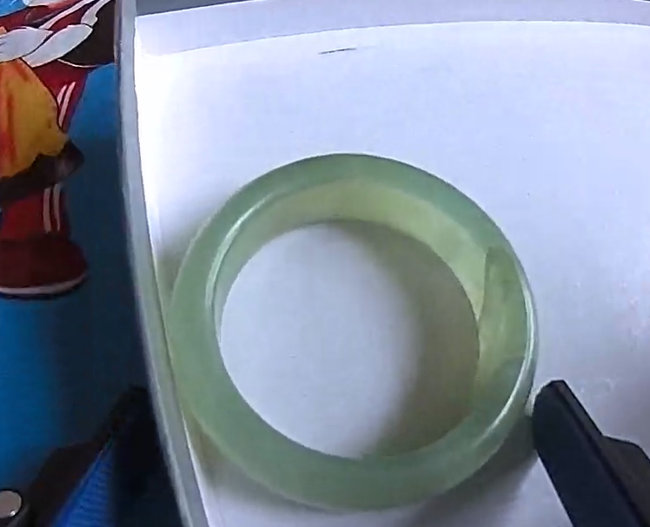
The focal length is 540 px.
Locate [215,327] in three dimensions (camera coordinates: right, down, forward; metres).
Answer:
(-0.022, 0.013, 0.107)

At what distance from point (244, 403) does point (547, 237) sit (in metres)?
0.092

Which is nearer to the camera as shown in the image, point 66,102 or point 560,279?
point 560,279

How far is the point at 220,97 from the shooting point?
14.9 cm

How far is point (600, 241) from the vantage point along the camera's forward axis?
140 mm

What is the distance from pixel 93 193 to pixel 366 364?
0.106 m

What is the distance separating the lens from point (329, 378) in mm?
114

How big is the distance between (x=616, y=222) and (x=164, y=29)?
5.92 inches

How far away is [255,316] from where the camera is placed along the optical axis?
0.120 m

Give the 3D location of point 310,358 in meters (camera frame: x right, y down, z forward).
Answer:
(-0.003, 0.021, 0.116)

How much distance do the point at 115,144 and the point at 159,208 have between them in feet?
0.212

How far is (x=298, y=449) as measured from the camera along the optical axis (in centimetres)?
9.8

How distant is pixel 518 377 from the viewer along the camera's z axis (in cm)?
10.4

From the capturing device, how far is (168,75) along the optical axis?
0.152m

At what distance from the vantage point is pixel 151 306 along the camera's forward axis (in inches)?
4.06

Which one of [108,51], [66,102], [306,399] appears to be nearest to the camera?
[306,399]

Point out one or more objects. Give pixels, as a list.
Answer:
- pale green jade bangle [354, 332]
- shallow grey box [142, 119]

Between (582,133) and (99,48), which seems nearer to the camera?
(582,133)
